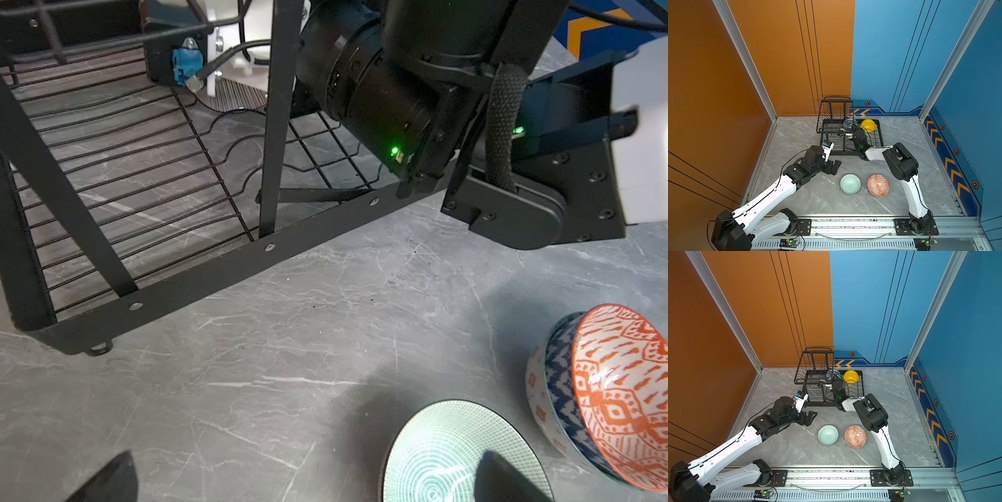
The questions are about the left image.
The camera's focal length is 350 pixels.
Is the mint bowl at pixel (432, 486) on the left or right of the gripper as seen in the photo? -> right
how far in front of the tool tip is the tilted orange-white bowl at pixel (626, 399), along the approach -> approx. 14.7 cm
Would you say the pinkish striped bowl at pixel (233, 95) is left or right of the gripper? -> left
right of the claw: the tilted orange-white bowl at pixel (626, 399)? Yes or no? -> yes
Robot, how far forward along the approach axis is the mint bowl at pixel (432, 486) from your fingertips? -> approx. 10.0 cm
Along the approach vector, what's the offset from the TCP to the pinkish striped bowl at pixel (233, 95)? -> approx. 32.3 cm
